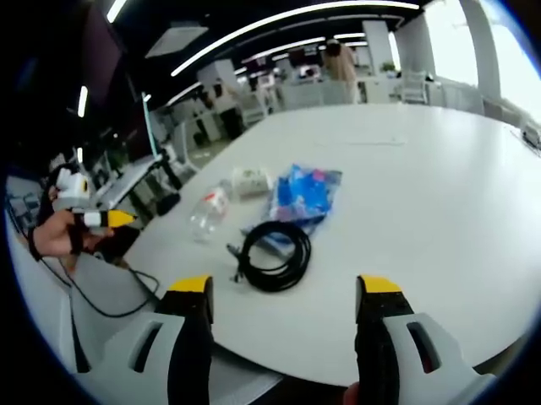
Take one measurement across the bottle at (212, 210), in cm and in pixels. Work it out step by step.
Real size ≈ 6.6 cm
Endpoints: (199, 200), (222, 218)
Size in the image = √((222 − 199)² + (218 − 200)²) = 29 px
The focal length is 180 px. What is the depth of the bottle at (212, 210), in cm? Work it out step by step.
Depth = focal length × real size ÷ size in the image = 180 × 6.6 ÷ 29 = 41.0 cm
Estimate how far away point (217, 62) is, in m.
3.142
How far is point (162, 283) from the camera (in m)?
0.273
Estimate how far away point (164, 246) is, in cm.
36.1
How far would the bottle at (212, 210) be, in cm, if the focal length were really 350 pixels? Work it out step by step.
Depth = focal length × real size ÷ size in the image = 350 × 6.6 ÷ 29 = 79.7 cm
